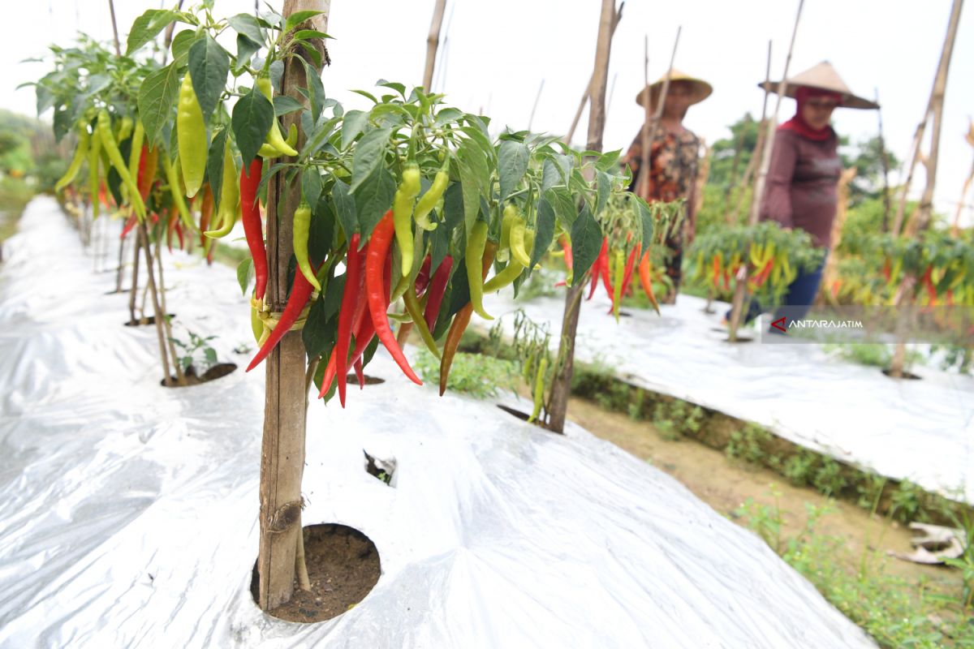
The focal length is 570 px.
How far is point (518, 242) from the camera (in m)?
0.771
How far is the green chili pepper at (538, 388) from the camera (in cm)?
189.8
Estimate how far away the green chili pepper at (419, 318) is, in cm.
82.7
